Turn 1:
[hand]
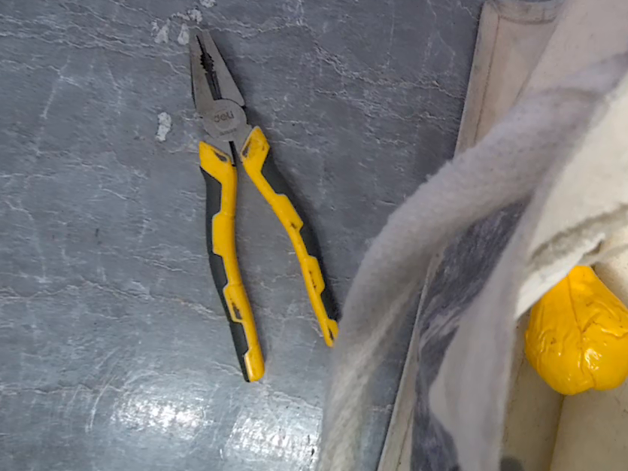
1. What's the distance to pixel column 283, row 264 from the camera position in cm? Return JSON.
{"value_cm": 31.3}
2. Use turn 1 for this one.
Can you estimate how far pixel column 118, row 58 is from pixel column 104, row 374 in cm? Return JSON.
{"value_cm": 15.6}
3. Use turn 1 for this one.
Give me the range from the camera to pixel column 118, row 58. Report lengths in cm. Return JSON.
{"value_cm": 30.5}
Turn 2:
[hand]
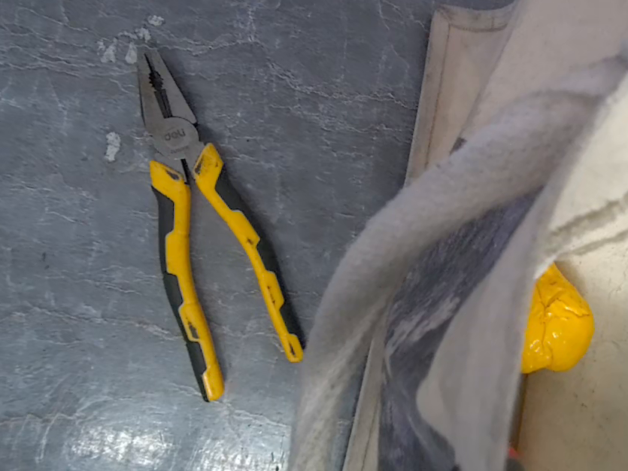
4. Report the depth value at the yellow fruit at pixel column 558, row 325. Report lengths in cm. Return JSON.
{"value_cm": 27.8}
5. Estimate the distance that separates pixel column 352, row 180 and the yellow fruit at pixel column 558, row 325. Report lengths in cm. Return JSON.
{"value_cm": 15.1}
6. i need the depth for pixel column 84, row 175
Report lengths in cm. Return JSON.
{"value_cm": 31.2}
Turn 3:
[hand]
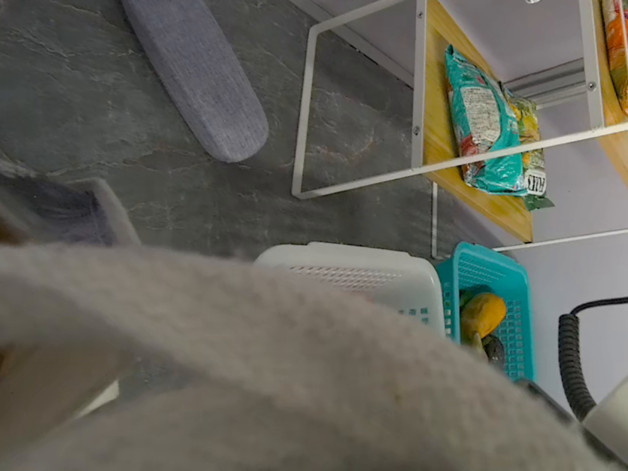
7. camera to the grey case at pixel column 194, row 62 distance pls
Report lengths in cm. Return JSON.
{"value_cm": 47.6}
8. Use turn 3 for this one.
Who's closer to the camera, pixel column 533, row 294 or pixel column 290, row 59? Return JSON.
{"value": "pixel column 290, row 59"}
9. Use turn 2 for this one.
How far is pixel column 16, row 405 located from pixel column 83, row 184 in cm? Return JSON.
{"value_cm": 10.7}
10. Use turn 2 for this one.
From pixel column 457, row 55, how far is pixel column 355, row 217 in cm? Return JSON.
{"value_cm": 12.2}
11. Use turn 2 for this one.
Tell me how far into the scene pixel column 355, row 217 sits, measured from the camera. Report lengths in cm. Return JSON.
{"value_cm": 32.3}
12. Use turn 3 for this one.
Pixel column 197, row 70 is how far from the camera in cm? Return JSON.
{"value_cm": 47.8}
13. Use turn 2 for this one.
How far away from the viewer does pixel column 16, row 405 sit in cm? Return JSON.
{"value_cm": 31.5}
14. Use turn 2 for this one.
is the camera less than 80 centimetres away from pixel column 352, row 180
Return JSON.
{"value": true}
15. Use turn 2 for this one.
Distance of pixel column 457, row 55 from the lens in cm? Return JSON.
{"value_cm": 32.1}
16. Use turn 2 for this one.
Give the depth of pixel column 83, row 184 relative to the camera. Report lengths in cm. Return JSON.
{"value_cm": 31.2}
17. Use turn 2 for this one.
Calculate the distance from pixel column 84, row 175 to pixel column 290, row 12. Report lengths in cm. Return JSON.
{"value_cm": 13.8}
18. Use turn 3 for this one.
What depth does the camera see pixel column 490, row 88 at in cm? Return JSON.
{"value_cm": 52.2}
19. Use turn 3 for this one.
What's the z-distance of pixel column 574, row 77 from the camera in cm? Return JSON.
{"value_cm": 74.3}
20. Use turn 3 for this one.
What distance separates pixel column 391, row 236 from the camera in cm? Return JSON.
{"value_cm": 69.8}
